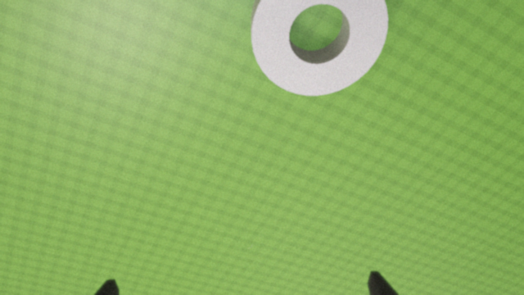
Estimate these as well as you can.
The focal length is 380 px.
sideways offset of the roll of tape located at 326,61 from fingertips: Right: 4 centimetres
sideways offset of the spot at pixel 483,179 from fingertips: Right: 18 centimetres
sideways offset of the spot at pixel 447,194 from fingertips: Right: 16 centimetres
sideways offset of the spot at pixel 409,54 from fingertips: Right: 10 centimetres
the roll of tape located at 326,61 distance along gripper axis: 13 centimetres
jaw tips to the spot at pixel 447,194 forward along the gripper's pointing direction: 15 centimetres
